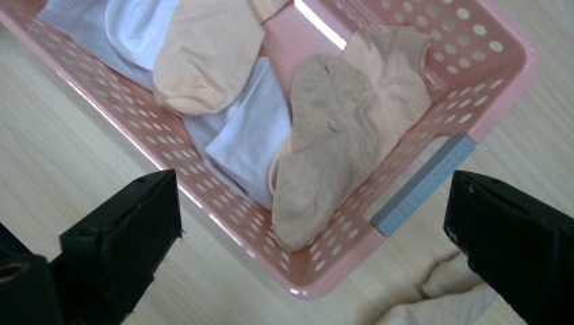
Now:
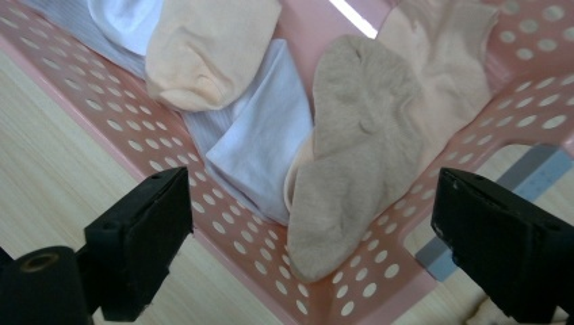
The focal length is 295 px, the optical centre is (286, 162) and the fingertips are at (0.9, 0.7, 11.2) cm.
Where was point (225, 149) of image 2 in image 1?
[220, 144]
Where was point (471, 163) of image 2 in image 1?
[413, 151]
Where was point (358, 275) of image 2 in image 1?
[329, 242]
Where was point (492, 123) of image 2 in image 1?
[430, 122]
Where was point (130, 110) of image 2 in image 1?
[142, 114]
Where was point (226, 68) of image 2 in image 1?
[221, 80]
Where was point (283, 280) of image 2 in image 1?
[269, 247]
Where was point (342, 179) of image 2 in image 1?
[315, 167]
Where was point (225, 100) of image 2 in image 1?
[220, 106]
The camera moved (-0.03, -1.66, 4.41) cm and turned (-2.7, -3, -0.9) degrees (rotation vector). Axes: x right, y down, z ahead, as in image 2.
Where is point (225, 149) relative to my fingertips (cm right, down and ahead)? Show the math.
In image 1: (220, 144)
Lens distortion: small
With the camera's turn undone = (220, 144) rotated by (2.7, 3, 0.9) degrees = (236, 129)
Parallax in y = 129 − 149 = -20 px
Pixels from centre = 129 − 162 = -33 px
Depth = (focal length × move down − pixels from centre × move ahead) ÷ parallax = (295 × (-1.66) − (-33) × 4.41) ÷ (-20) = (-489.7 − (-145.53)) ÷ (-20) = -344.17 ÷ (-20) = 17.2 cm
Right of the camera = (x − centre x) × depth ÷ focal length = (225 − 286) × 17.2 ÷ 295 = -3.6 cm
Down from the camera = (y − centre y) × depth ÷ focal length = (149 − 162) × 17.2 ÷ 295 = -0.8 cm
From the fingertips = (right, down, depth) − fingertips = (-3.6, -0.8, 17.2) − (0.9, 0.7, 11.2) = (-4.5, -1.5, 6.0) cm
If I closed now, would that point be between the fingertips? no
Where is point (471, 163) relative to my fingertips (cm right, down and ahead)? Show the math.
In image 1: (413, 151)
Lens distortion: small
With the camera's turn undone = (413, 151) rotated by (2.7, 3, 0.9) degrees = (432, 139)
Parallax in x = 432 − 471 = -39 px
Pixels from centre = 432 − 286 = 146 px
Depth = (focal length × move right − pixels from centre × move ahead) ÷ parallax = (295 × (-0.03) − 146 × 4.41) ÷ (-39) = (-8.85 − 643.86) ÷ (-39) = -652.71 ÷ (-39) = 16.7 cm
Right of the camera = (x − centre x) × depth ÷ focal length = (471 − 286) × 16.7 ÷ 295 = 10.5 cm
Down from the camera = (y − centre y) × depth ÷ focal length = (163 − 162) × 16.7 ÷ 295 = 0.1 cm
From the fingertips = (right, down, depth) − fingertips = (10.5, 0.1, 16.7) − (0.9, 0.7, 11.2) = (9.6, -0.6, 5.5) cm
If I closed now, would that point be between the fingertips? no
